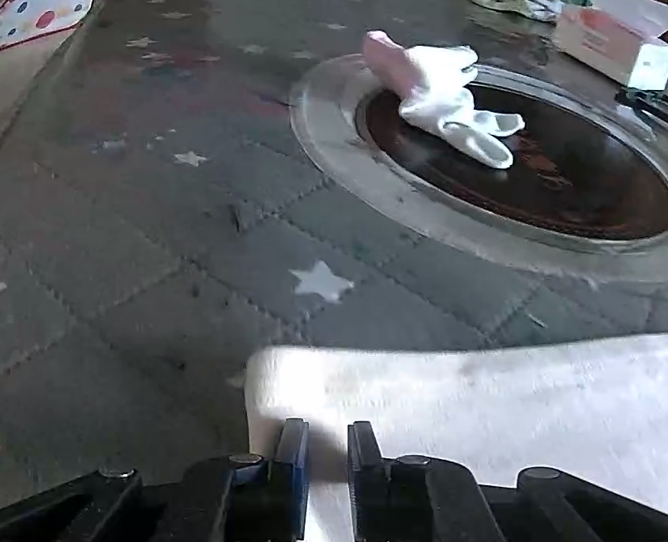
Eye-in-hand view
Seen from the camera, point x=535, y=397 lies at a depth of 7.7 in.
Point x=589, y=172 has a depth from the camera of 14.7 in.
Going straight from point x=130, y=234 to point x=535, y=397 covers 7.1 in.
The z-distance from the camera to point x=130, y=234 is 9.8 in.
